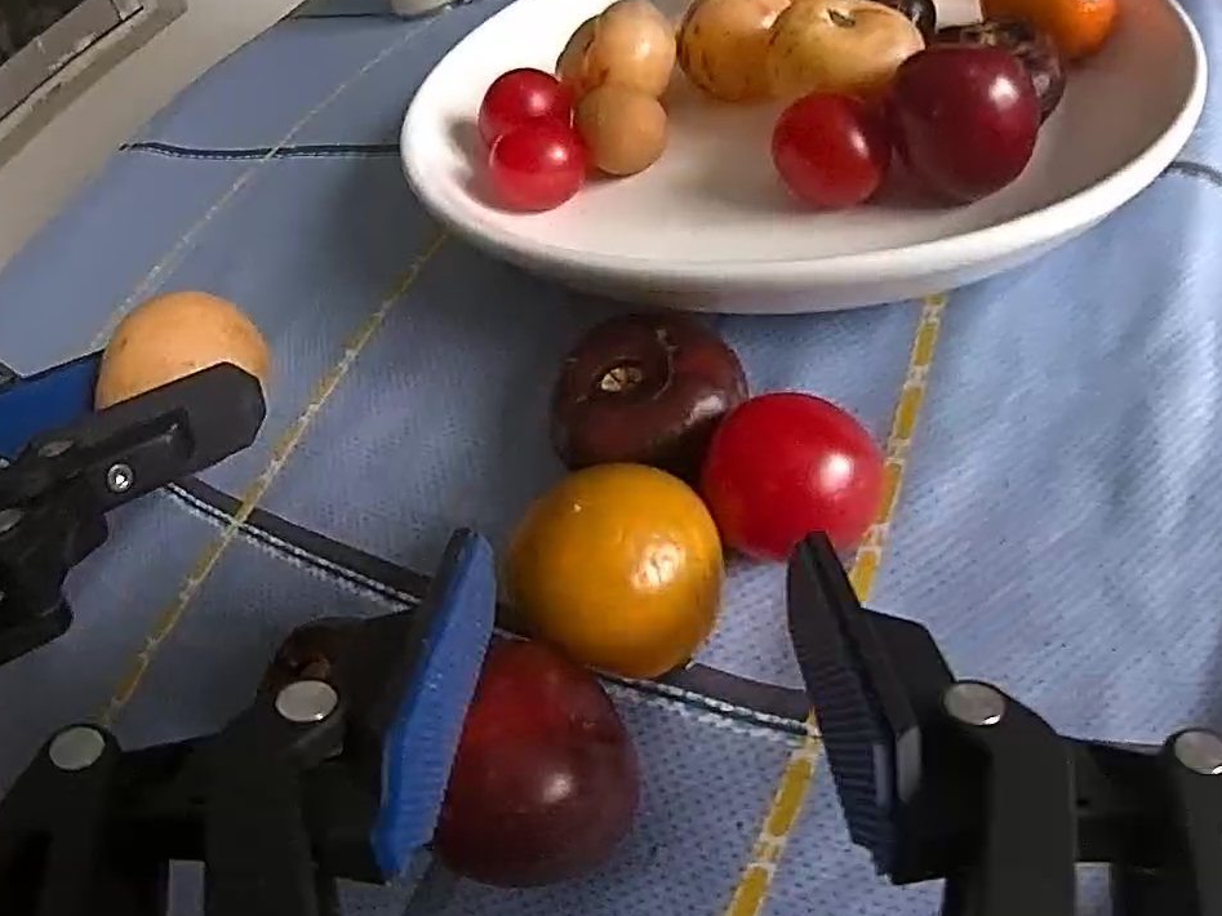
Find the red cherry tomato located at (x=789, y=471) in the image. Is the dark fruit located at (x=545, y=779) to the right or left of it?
left

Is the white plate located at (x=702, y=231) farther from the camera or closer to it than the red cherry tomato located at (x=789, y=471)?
farther

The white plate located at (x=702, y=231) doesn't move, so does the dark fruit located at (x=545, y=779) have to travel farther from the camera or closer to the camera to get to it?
farther

